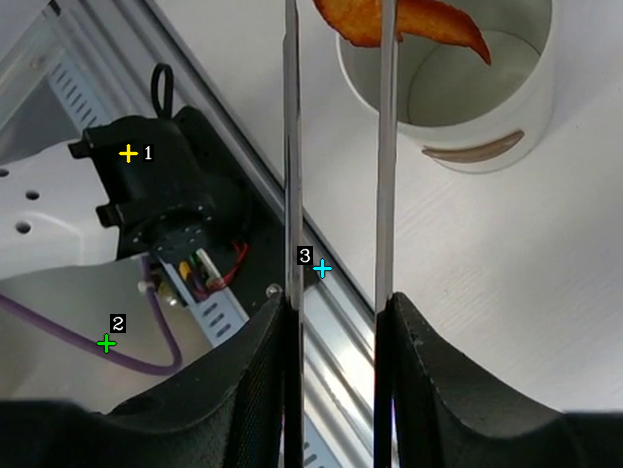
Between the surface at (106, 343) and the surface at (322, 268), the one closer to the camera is the surface at (322, 268).
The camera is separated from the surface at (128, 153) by 33.3cm.
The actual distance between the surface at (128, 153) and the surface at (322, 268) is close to 17.1cm.
